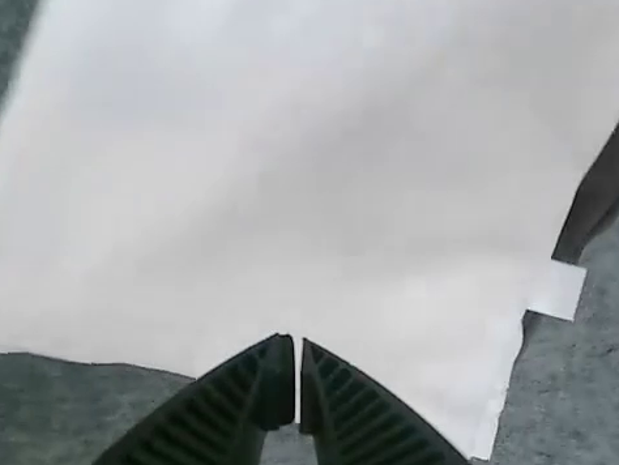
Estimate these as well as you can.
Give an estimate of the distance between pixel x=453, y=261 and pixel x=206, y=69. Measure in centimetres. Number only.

11.2

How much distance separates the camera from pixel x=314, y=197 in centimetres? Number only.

20.8

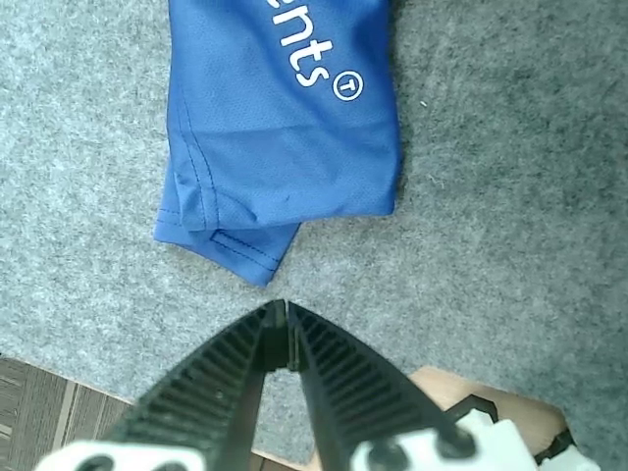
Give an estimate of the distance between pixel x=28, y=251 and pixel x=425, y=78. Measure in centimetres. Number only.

23.8

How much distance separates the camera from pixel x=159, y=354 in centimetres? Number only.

26.1

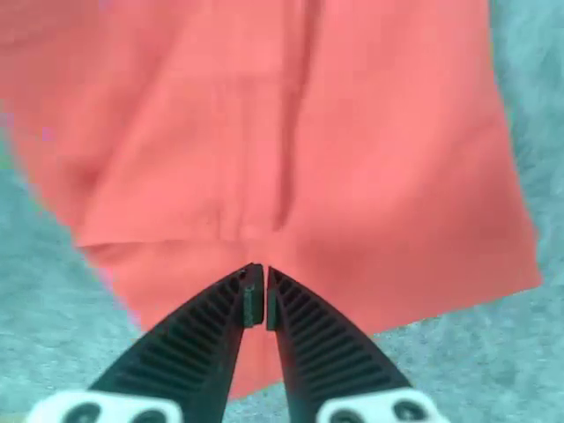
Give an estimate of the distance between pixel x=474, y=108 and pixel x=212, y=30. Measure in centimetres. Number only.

9.7

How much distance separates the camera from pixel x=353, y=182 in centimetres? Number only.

15.0

